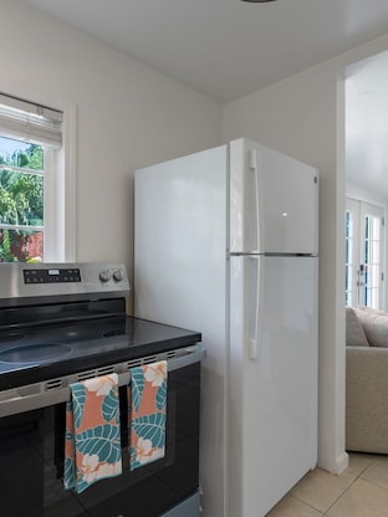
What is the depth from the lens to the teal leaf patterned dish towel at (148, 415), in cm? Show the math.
Edge pixels: (149, 364), (146, 464)
Physical span parallel to the image plane ≈ 34.5 cm
Apparent span = √((149 - 146)² + (464 - 364)²) = 100 px
Focal length ≈ 360 px
Distance from the camera = focal length · physical span / apparent span = 360 · 34.5 / 100 = 124.2 cm
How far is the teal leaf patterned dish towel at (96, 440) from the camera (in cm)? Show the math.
Edge pixels: (92, 378), (92, 484)
Physical span parallel to the image plane ≈ 31.9 cm
Apparent span = 484 - 378 = 106 px
Distance from the camera = focal length · physical span / apparent span = 360 · 31.9 / 106 = 108.3 cm
